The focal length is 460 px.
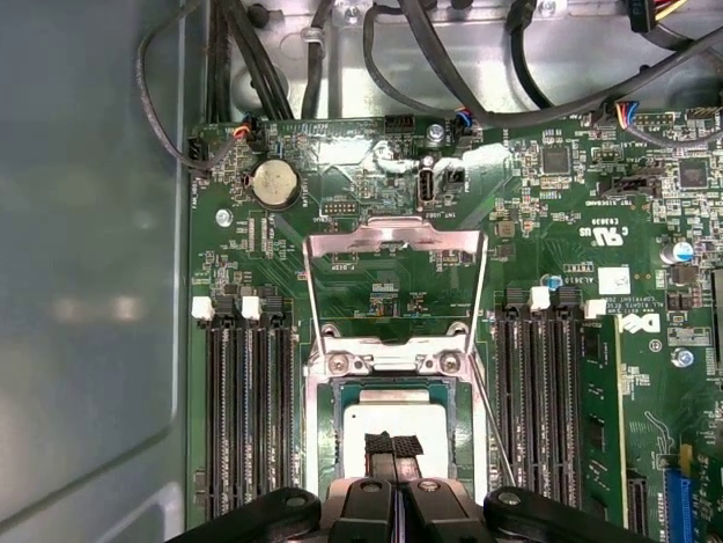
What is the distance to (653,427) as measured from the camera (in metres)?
0.188

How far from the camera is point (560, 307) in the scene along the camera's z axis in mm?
181

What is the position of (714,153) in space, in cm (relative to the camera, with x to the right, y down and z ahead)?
(15.2, -5.1, 19.5)

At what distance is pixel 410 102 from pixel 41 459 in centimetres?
16.1

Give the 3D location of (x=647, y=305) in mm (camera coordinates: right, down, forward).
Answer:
(121, 14, 192)

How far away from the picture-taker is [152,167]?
0.179m

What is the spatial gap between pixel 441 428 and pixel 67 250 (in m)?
0.146

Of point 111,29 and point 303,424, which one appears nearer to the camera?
point 111,29

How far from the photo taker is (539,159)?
0.654ft

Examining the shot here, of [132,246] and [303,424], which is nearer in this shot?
[132,246]

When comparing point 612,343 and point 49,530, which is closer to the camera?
point 49,530

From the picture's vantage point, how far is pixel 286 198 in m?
0.197

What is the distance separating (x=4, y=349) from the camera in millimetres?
108

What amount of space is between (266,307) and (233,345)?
24 mm

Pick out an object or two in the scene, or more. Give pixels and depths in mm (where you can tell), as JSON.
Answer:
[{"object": "cpu cover", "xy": [386, 237]}, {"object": "thin metal lever", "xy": [493, 420], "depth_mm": 189}]

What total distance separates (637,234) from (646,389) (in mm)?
66

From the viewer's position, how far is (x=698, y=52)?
18.0 centimetres

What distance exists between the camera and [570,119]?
0.658 feet
